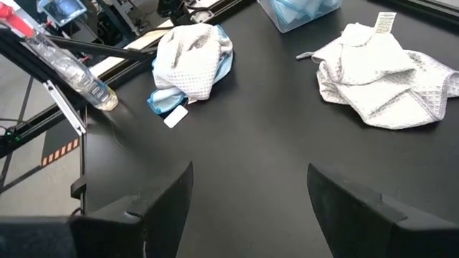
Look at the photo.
Q1. Tell me which way, left or right, the TCP should go for the small grey cloth at (388,79).
A1. right

Q2. Find how much the small grey cloth at (388,79) is above or below the end effector axis, per the wrist camera. (in centimeters) Leave out the unit. Positive means down.
A2. -0.8

Q3. What forward advance puts the fingertips level with the small grey cloth at (388,79)? (in centimeters) Leave out the unit.
A3. 24.1

